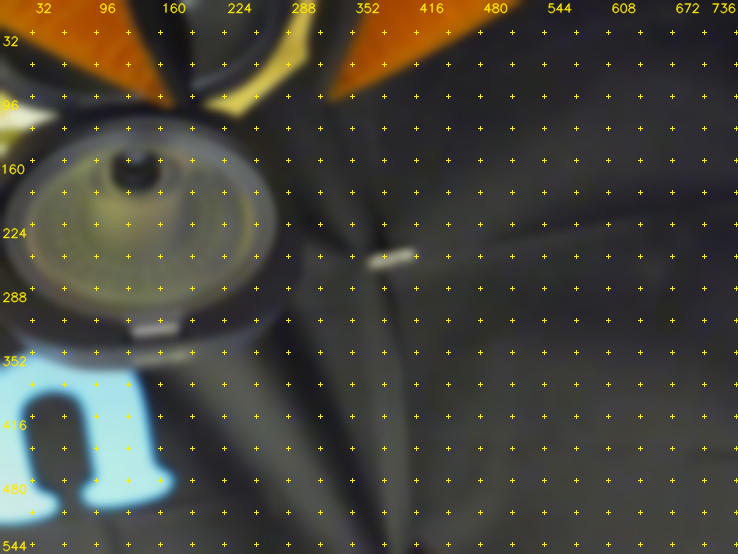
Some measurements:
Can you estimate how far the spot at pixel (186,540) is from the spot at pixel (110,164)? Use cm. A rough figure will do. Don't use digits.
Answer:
Seventy-five centimetres
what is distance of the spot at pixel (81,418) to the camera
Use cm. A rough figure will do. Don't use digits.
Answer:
Seventy-one centimetres
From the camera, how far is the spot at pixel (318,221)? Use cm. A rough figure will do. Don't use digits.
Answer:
One hundred eight centimetres
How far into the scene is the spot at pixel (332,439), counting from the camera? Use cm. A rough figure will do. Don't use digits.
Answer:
One hundred centimetres
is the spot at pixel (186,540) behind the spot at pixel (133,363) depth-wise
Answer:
Yes
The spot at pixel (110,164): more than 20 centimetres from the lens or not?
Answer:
Yes
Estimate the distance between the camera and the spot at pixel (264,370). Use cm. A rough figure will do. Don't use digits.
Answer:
Ninety-two centimetres
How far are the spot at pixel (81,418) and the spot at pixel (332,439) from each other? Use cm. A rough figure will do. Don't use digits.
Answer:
Fifty centimetres
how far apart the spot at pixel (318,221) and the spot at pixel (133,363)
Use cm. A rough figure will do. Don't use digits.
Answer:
Eighty centimetres
